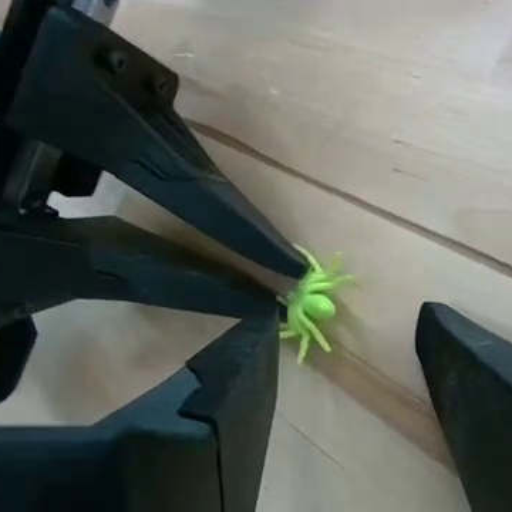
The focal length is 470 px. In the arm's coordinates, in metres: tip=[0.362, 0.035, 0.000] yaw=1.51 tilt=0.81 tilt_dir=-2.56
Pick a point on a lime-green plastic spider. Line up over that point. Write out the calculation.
Lime-green plastic spider: at (315, 305)
Spot straight below the gripper: (380, 336)
Gap right in the picture ≈ -0.016 m
Gap up in the picture ≈ 0.009 m
Picture right, in the arm's axes = (cos(yaw), sin(yaw)) = (cos(1.51), sin(1.51)) = (0.061, 0.998)
Picture up, in the arm's axes = (-sin(yaw), cos(yaw)) = (-0.998, 0.061)
Move = gap right × picture right + gap up × picture up = -0.016 × (0.061, 0.998) + 0.009 × (-0.998, 0.061) = (-0.010, -0.015) m
Target = tip + move = (0.362, 0.035) + (-0.010, -0.015) = (0.352, 0.020) m
Distance to move = √((-0.010)² + (-0.015)²) = 0.018 m
Lined up before moving (within 0.02 m)? 0.018 < 0.02, so yes
